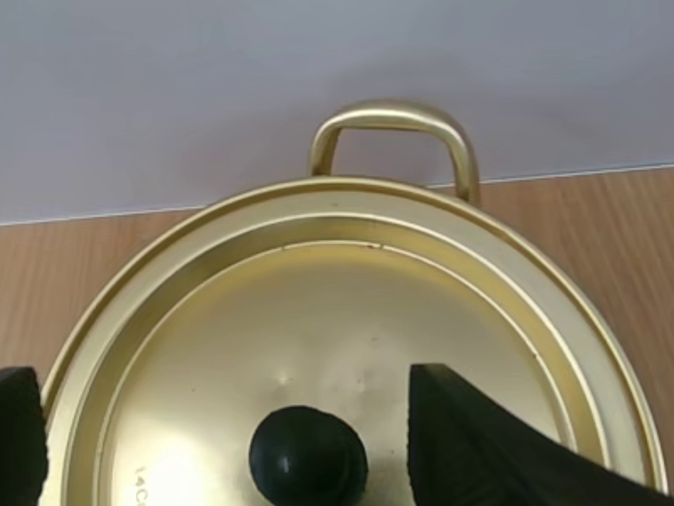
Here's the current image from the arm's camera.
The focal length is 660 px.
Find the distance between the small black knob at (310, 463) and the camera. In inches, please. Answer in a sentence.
The z-distance from the camera to the small black knob at (310, 463) is 5.9 in.
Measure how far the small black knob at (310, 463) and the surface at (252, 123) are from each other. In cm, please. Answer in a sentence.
The vector from the small black knob at (310, 463) to the surface at (252, 123) has a length of 13.6 cm.
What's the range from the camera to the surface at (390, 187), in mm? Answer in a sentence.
The depth of the surface at (390, 187) is 198 mm.
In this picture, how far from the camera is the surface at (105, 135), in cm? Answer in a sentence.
The depth of the surface at (105, 135) is 24.6 cm.
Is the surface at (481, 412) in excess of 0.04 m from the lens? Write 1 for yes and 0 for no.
1
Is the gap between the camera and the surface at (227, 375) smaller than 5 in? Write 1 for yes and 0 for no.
0
